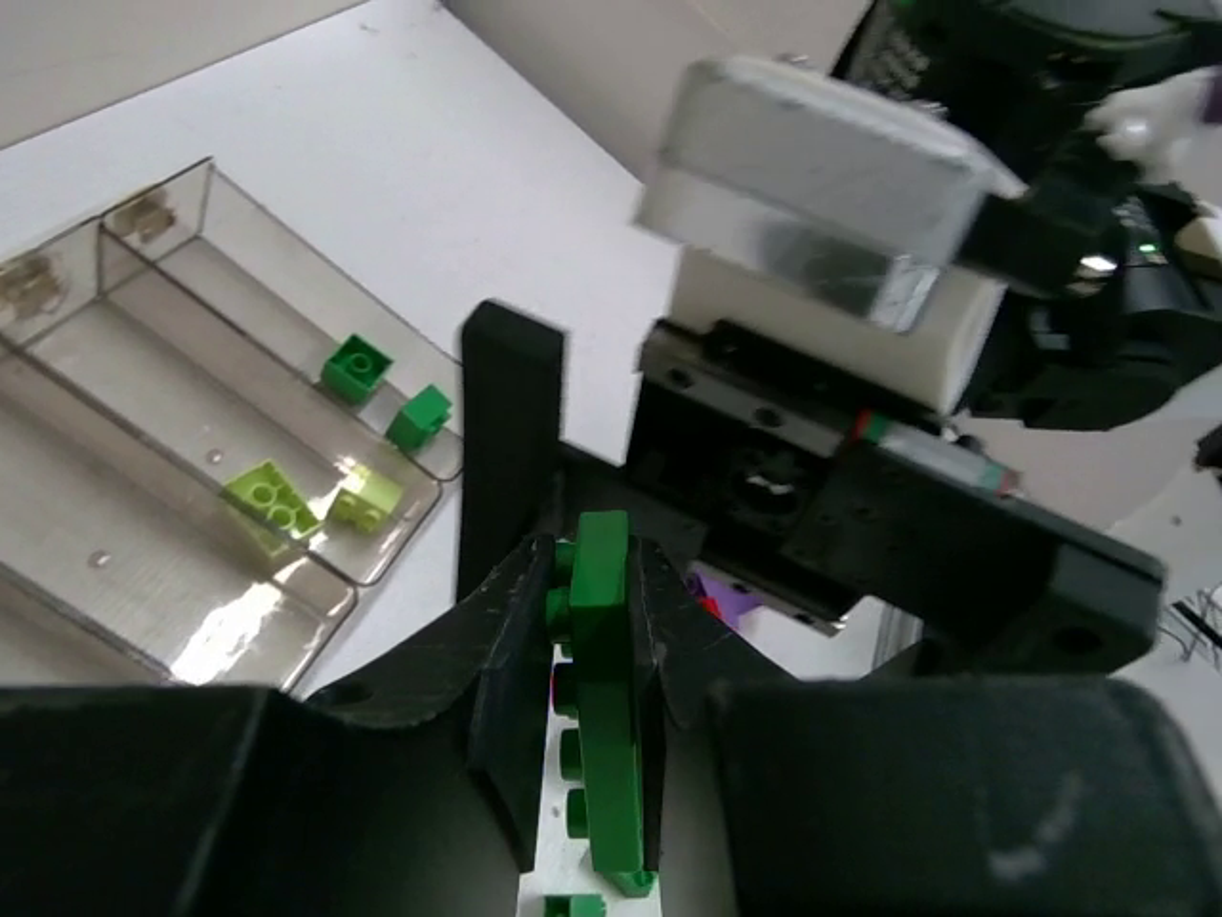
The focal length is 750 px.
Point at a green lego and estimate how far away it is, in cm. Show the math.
Position in the image: (354, 371)
Edges: (336, 396), (371, 348)
Size in pixels = √((371 - 336)² + (396 - 348)²) = 59 px
Actual size ≈ 3.8 cm
Depth = focal length × actual size / size in pixels = 750 × 3.8 / 59 = 48.3 cm
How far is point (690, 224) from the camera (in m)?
0.100
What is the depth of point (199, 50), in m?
0.523
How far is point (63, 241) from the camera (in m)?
0.370
